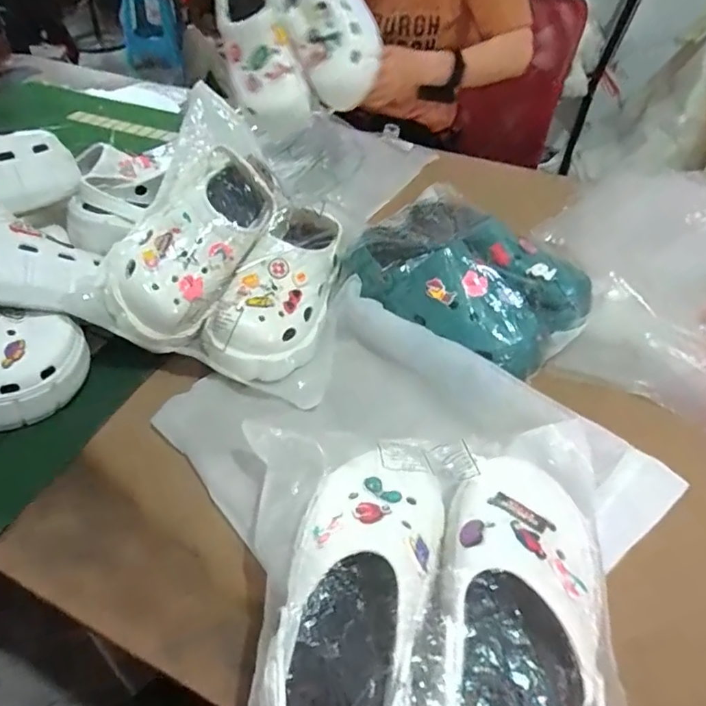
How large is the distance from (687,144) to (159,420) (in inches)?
77.27

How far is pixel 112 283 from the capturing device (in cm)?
55.1

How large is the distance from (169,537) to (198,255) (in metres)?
0.29

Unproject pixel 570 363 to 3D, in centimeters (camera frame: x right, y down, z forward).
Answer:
(24.1, 1.3, 63.7)

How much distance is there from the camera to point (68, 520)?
474 mm

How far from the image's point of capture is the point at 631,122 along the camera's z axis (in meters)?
2.22

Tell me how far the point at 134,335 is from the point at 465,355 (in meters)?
0.35

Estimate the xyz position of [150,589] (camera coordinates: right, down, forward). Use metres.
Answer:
(-0.172, 0.201, 0.443)

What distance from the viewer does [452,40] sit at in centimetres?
101.1

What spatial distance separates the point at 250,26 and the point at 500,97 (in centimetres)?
72.1

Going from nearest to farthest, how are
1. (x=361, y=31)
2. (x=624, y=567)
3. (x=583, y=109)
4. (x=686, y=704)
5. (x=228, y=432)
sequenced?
(x=686, y=704), (x=624, y=567), (x=228, y=432), (x=361, y=31), (x=583, y=109)

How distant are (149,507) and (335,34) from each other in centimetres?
66.3

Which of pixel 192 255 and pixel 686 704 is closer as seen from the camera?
pixel 686 704

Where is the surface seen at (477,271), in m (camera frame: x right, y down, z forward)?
(0.128, -0.085, 0.587)

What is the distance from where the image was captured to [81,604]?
1.411ft

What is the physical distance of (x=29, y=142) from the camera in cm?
58.7

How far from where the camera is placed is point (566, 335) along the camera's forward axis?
0.64 meters

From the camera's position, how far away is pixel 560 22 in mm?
1175

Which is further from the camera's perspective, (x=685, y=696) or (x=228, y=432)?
(x=228, y=432)

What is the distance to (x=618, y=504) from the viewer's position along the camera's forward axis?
479mm

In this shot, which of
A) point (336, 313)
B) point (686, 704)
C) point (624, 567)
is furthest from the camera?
point (336, 313)

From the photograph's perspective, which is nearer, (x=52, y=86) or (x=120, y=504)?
(x=120, y=504)

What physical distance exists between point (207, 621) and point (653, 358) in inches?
21.15
